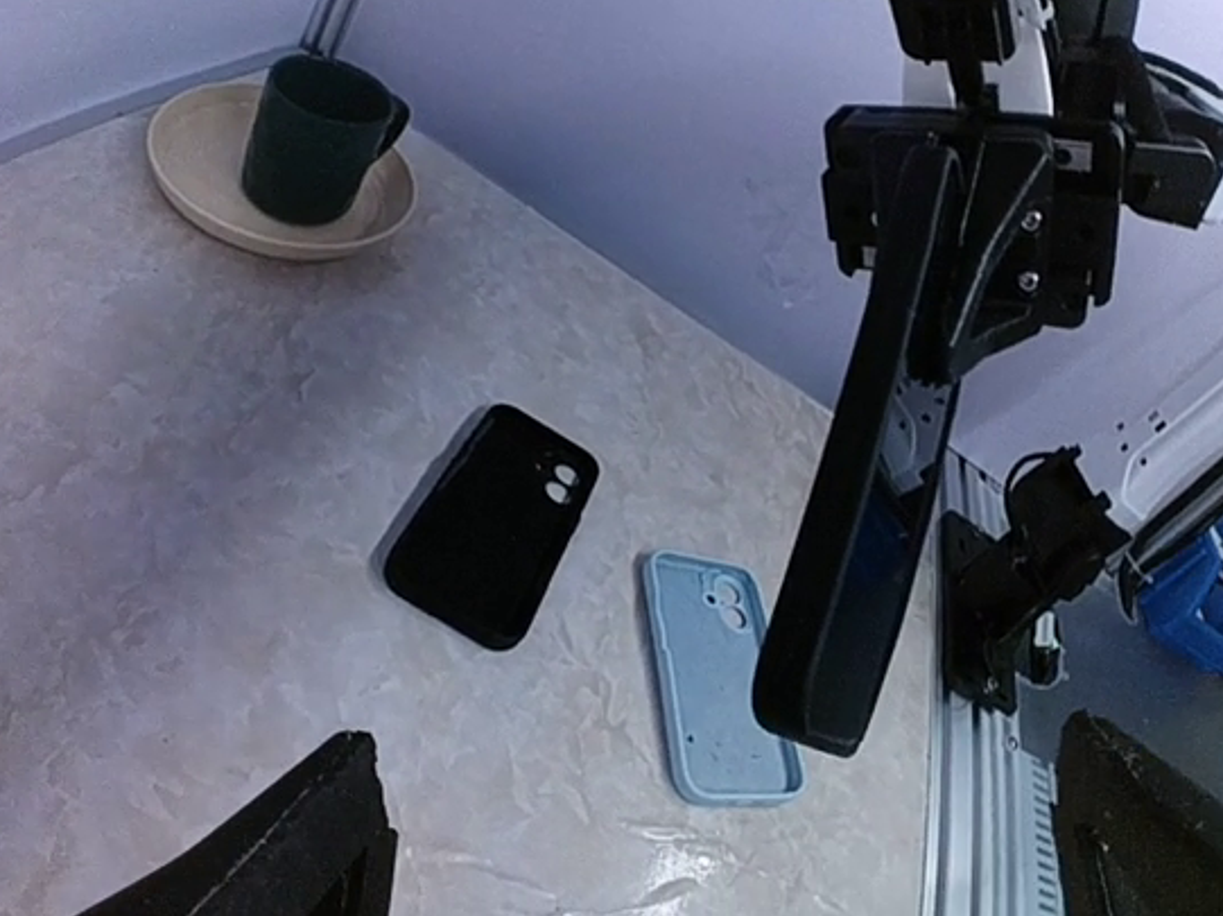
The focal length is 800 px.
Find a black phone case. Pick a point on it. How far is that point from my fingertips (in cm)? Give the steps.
Where the fingertips would meet: at (719, 779), depth ≈ 9.4 cm
Black phone case: at (473, 562), depth ≈ 38.1 cm
Ahead = object depth - fingertip depth = 38.1 - 9.4 = 28.7 cm
Right of the fingertips ≈ -11.9 cm
Down from the fingertips ≈ 3.8 cm
Total distance = √(ahead² + right² + down²) = √(28.7² + (-11.9)² + 3.8²) = 31.3 cm
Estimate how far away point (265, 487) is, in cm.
34.1
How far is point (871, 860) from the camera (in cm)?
37.9
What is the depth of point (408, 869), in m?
0.257
